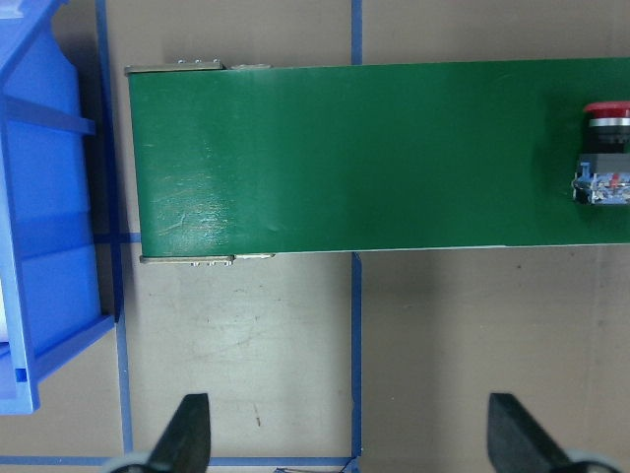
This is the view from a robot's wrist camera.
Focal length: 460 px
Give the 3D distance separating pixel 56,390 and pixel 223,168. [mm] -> The direct distance between pixel 56,390 and pixel 223,168 works out to 308 millimeters.
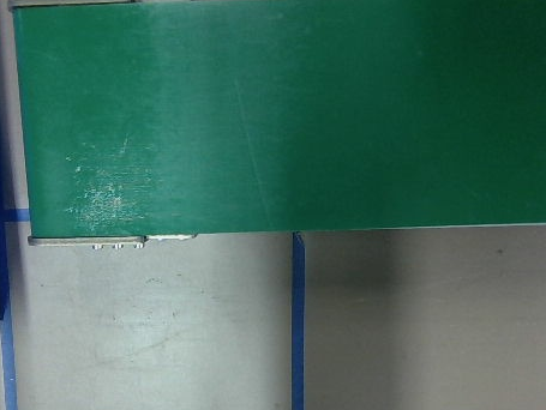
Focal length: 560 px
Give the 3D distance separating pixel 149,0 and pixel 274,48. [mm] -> The direct distance between pixel 149,0 and pixel 274,48 works out to 85 millimeters.
